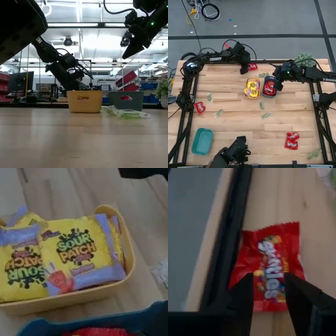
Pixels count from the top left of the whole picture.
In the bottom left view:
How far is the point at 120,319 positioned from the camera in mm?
254

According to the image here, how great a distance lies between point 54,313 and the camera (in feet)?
0.960

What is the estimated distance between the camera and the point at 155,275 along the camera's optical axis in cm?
31.0

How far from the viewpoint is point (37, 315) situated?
0.958ft

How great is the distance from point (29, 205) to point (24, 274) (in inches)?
5.62

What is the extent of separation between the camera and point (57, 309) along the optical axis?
29.5cm

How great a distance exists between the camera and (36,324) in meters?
0.234

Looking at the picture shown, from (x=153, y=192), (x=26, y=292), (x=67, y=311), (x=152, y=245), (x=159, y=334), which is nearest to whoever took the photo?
(x=159, y=334)

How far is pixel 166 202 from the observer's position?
374 mm

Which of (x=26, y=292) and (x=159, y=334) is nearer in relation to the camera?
(x=159, y=334)

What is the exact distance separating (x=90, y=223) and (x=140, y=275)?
0.093m

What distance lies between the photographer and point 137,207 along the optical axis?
0.369 m

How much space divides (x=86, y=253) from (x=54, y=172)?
7.42 inches

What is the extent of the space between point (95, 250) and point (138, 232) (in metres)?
0.103

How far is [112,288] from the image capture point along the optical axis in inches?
10.08

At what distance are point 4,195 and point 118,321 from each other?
24.0 centimetres

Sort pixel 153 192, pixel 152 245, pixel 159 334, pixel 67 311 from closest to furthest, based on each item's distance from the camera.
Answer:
1. pixel 159 334
2. pixel 67 311
3. pixel 152 245
4. pixel 153 192

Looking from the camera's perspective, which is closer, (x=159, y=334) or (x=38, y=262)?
(x=159, y=334)

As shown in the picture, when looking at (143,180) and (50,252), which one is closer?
(50,252)

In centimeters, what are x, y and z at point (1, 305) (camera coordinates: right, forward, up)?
(-6.8, 23.7, -4.7)

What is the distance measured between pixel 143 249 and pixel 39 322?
166 mm

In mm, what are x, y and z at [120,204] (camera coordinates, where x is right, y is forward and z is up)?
(53, 373, 70)

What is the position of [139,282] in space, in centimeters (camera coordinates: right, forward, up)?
(6.8, 30.7, -3.8)
